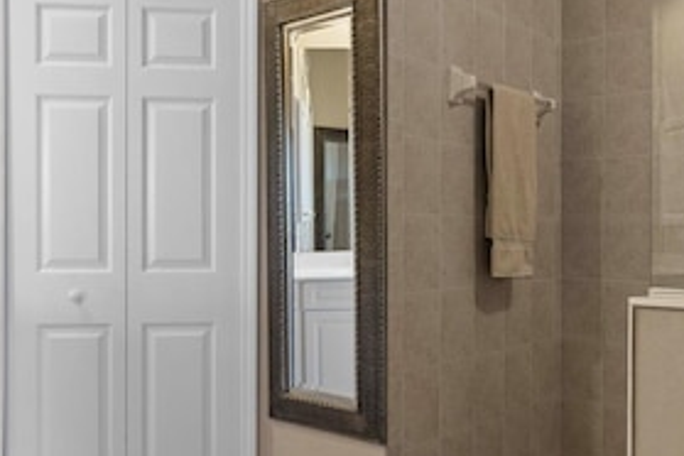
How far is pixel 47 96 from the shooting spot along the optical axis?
2.55 metres

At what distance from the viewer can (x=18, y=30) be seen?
254 cm

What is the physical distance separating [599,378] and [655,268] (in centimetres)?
138

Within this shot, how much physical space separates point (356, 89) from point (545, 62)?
1.07 meters

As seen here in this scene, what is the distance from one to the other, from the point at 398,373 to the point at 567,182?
1.29 m

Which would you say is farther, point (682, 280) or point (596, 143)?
point (596, 143)

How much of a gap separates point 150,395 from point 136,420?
99 millimetres

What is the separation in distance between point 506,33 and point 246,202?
3.96ft

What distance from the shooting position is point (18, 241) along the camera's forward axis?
255cm

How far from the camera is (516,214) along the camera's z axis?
2.54 meters

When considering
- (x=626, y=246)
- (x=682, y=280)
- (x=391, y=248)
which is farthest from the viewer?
(x=626, y=246)

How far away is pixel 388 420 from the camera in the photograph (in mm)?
2210

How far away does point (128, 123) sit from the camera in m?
2.56

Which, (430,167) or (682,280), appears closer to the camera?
(682,280)

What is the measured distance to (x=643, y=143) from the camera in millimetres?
2771

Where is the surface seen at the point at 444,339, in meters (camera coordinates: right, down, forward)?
(0.37, 0.39, 2.42)

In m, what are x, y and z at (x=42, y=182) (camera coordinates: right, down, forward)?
(-1.03, -0.16, 2.55)

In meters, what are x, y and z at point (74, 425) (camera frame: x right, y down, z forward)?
(-0.93, 0.70, 2.56)

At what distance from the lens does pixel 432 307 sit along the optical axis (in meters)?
2.37

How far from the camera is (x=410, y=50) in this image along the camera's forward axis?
227 cm

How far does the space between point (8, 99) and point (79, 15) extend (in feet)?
1.25

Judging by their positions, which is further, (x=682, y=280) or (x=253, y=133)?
(x=253, y=133)

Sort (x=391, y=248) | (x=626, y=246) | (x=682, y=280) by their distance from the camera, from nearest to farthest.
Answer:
1. (x=682, y=280)
2. (x=391, y=248)
3. (x=626, y=246)
